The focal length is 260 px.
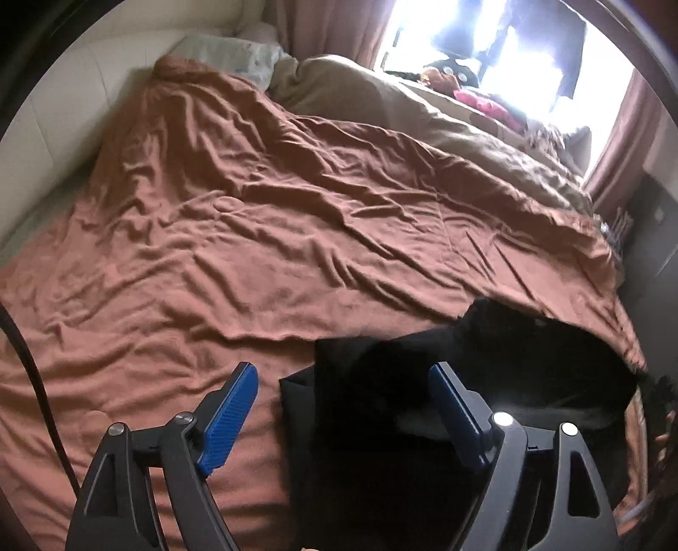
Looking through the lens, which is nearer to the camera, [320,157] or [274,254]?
[274,254]

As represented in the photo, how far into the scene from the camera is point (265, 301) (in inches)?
11.17

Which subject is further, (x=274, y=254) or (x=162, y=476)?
(x=274, y=254)

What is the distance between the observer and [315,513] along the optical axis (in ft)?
0.478

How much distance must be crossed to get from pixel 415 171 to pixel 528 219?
1.141 feet

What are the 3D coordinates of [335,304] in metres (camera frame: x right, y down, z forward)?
(-0.004, 0.014, 0.301)

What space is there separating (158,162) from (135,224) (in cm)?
15.2

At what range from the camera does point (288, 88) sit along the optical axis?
24.08 inches

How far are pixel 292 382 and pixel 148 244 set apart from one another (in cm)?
28.1

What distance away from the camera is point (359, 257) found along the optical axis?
0.362m

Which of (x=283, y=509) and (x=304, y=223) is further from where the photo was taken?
(x=304, y=223)

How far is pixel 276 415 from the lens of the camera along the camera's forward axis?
0.682 ft

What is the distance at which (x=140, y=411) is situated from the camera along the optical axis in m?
0.170

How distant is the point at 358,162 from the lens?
532 millimetres

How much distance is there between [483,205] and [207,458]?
69.2 centimetres

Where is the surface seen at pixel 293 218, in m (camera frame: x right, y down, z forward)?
(-0.072, -0.117, 0.392)

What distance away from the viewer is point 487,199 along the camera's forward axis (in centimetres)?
55.4

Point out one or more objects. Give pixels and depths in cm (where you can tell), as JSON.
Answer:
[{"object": "large black garment", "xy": [487, 360]}, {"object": "pale pillow", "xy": [228, 56]}, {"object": "brown bedspread", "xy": [254, 220], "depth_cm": 37.0}, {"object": "black cable", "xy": [34, 381]}]
